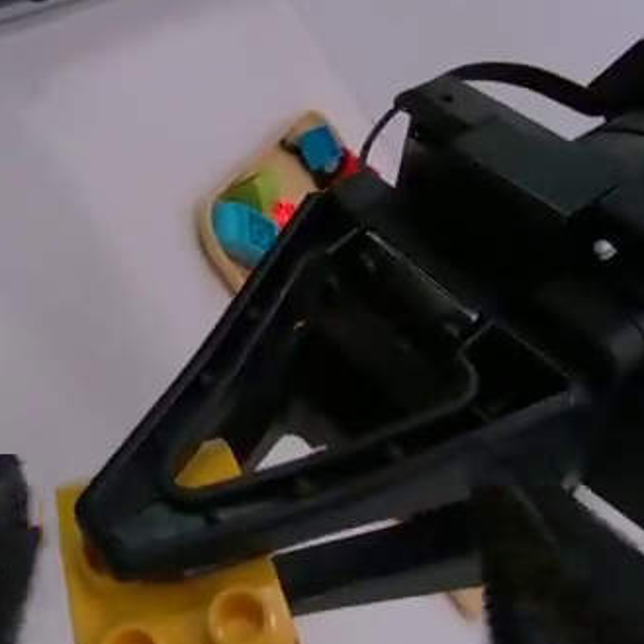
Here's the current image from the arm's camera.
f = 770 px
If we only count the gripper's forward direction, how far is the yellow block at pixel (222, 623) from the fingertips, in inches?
0.3

